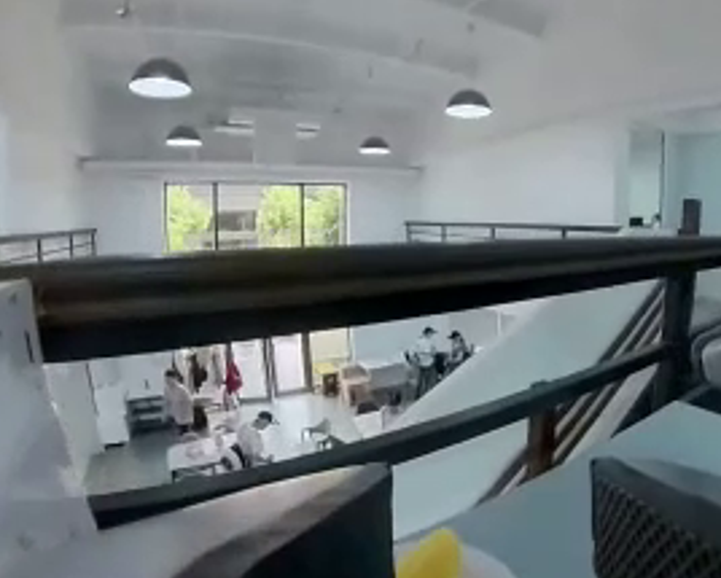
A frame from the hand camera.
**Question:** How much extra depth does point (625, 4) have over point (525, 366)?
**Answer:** Looks like 0.66 metres.

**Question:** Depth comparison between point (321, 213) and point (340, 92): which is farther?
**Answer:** point (321, 213)

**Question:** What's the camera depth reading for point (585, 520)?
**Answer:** Roughly 0.32 metres.

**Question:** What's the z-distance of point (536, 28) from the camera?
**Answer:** It's 4.06 metres away.

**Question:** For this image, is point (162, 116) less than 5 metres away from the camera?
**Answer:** no

